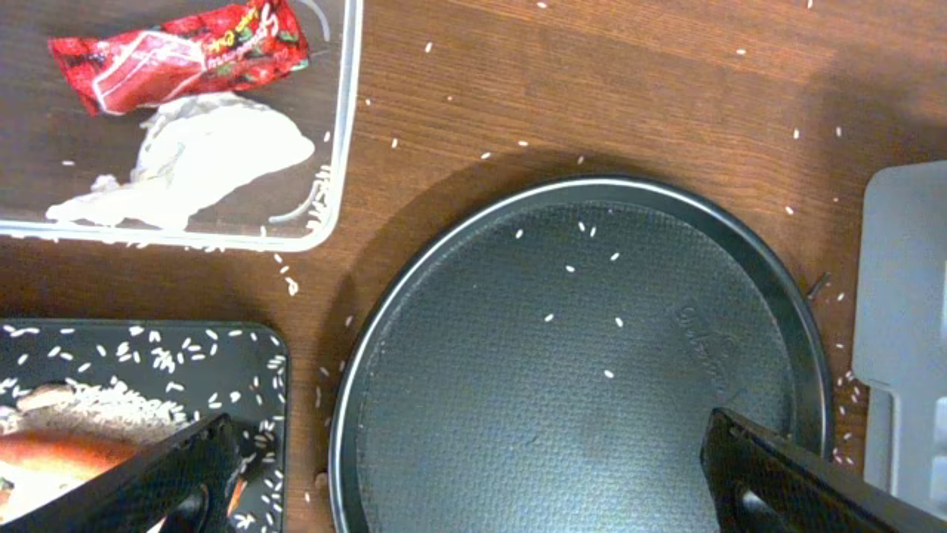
Compared with the jaws, the white napkin at (209, 154) is off to the left.
In the pointing direction, the distance still to close between the jaws and the white napkin at (209, 154) is 204 mm.
Before approaching the red wrapper at (179, 52), the arm must first move 171 mm to the left and 63 mm up.
